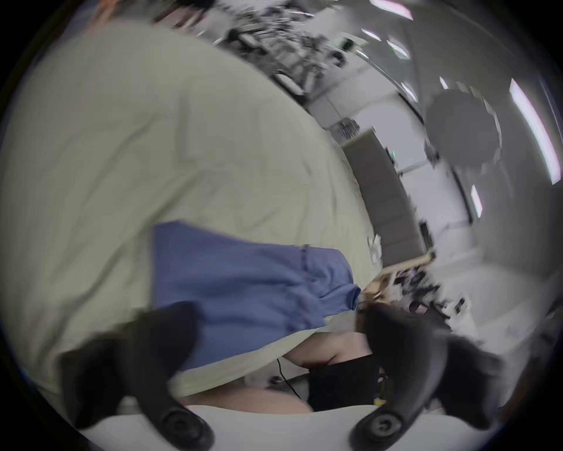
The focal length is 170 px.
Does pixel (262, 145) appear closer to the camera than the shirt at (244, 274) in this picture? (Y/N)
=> N.
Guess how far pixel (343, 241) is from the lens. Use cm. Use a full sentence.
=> Pixel (343, 241) appears at a camera distance of 57.7 cm.
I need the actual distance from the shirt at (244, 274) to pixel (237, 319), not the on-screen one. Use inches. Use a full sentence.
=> Measured in 3D, the distance from the shirt at (244, 274) to pixel (237, 319) is 2.3 in.
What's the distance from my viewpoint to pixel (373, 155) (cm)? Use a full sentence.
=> Pixel (373, 155) appears at a camera distance of 120.3 cm.
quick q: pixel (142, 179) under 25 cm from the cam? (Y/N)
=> Y.
